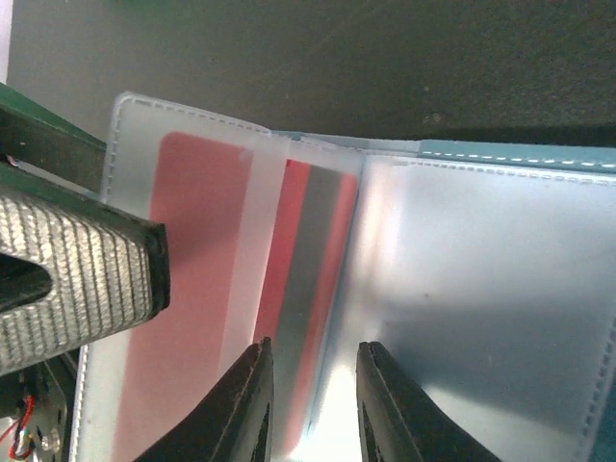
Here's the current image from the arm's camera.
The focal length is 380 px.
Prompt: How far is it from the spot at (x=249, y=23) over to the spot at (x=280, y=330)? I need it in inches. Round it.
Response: 5in

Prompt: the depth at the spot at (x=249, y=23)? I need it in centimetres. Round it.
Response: 15cm

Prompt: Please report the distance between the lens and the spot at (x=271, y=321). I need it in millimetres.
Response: 99mm

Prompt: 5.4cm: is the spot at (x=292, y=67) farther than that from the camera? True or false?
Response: true

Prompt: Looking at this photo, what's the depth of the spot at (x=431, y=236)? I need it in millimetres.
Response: 87mm

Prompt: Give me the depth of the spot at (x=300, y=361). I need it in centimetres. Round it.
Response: 11cm

